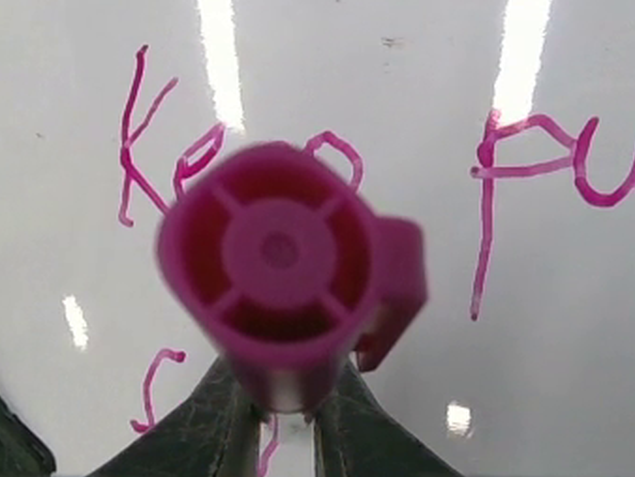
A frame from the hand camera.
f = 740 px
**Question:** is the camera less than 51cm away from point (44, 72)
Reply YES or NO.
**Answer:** YES.

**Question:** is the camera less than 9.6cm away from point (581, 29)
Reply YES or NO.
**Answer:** NO.

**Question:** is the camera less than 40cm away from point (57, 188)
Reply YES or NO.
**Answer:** YES.

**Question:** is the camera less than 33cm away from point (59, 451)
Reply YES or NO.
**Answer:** YES.

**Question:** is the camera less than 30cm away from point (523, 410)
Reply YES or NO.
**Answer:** YES.

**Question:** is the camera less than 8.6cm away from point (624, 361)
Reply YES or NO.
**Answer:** NO.

